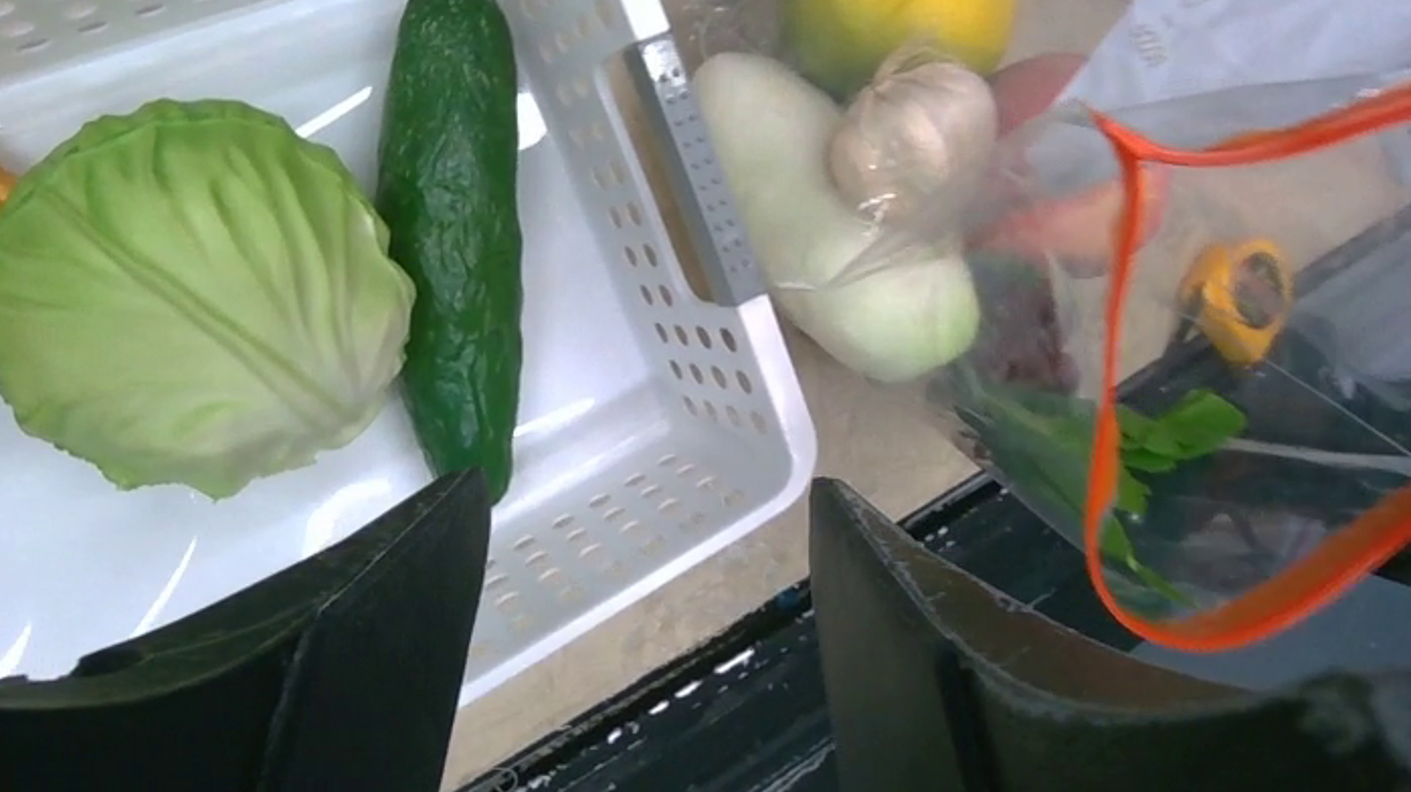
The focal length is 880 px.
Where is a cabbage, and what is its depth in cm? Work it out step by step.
Pixel: (195, 291)
Endpoints: (104, 118), (268, 474)
Size in pixels = √((268 − 104)² + (474 − 118)²) = 392 px
Real size ≈ 9.2 cm
Distance = focal length × real size ÷ size in pixels = 880 × 9.2 ÷ 392 = 20.7 cm
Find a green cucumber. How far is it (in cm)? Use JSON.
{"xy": [449, 114], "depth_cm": 25.9}
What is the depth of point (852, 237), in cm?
26.6
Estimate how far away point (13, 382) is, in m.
0.20
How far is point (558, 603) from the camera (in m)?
0.26
